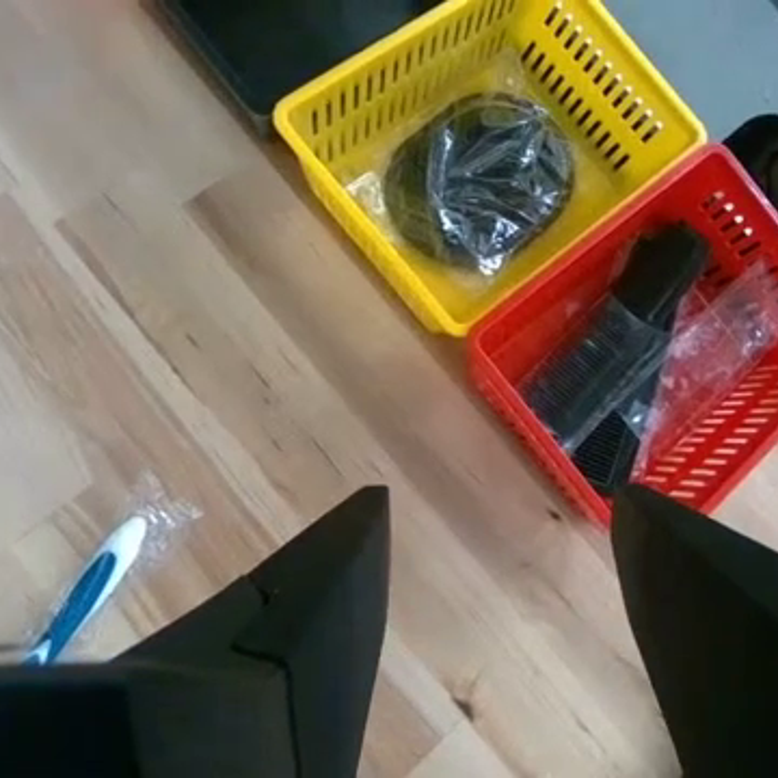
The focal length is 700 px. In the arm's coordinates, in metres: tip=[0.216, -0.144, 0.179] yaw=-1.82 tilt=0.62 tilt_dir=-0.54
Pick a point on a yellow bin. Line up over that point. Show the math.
Yellow bin: at (465, 150)
Where the gripper would land: (380, 534)
Offset right in the image ~ 0.033 m
Offset up in the image ~ 0.168 m
Image right, in the arm's axes = (cos(yaw), sin(yaw)) = (cos(-1.82), sin(-1.82)) = (-0.247, -0.969)
Image up, in the arm's axes = (-sin(yaw), cos(yaw)) = (0.969, -0.247)
Move = offset right * image right + offset up * image up = 0.033 * (-0.247, -0.969) + 0.168 * (0.969, -0.247) = (0.155, -0.073) m
Target = tip + move = (0.216, -0.144) + (0.155, -0.073) = (0.371, -0.217) m
Length of the move = sqrt(0.155**2 + (-0.073)**2) = 0.171 m
Lined up before moving (within 0.02 m)? 0.171 >= 0.02, so no
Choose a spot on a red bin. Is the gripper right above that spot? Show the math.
Red bin: at (673, 355)
Where the gripper would land: (380, 534)
Offset right in the image ~ 0.131 m
Offset up in the image ~ 0.081 m
Image right, in the arm's axes = (cos(yaw), sin(yaw)) = (cos(-1.82), sin(-1.82)) = (-0.247, -0.969)
Image up, in the arm's axes = (-sin(yaw), cos(yaw)) = (0.969, -0.247)
Move = offset right * image right + offset up * image up = 0.131 * (-0.247, -0.969) + 0.081 * (0.969, -0.247) = (0.046, -0.147) m
Target = tip + move = (0.216, -0.144) + (0.046, -0.147) = (0.262, -0.291) m
Length of the move = sqrt(0.046**2 + (-0.147)**2) = 0.154 m
Lined up (within 0.02 m)? 0.154 >= 0.02, so no
